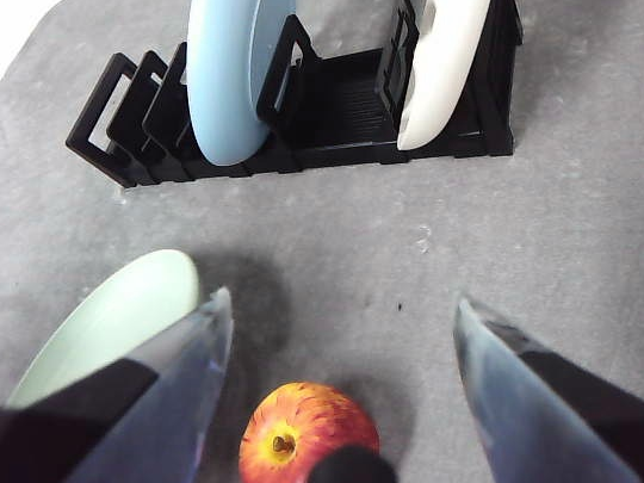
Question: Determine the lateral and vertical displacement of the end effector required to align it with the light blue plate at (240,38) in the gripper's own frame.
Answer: left: 0.066 metres, up: 0.047 metres

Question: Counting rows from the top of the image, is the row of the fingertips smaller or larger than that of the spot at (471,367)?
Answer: smaller

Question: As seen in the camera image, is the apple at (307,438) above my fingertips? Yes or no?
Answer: no

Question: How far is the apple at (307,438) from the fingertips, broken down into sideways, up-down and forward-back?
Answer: left: 0.018 metres, down: 0.135 metres, forward: 0.095 metres

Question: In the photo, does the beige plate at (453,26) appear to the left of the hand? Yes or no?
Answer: no

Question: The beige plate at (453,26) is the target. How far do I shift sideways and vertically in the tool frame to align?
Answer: right: 0.055 metres, up: 0.058 metres

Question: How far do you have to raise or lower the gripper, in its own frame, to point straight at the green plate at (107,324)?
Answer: down: 0.172 metres

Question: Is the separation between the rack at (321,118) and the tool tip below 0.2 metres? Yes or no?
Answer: no

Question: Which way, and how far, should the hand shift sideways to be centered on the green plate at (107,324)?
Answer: left: 0.186 metres

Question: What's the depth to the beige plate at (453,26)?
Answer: around 0.265 metres

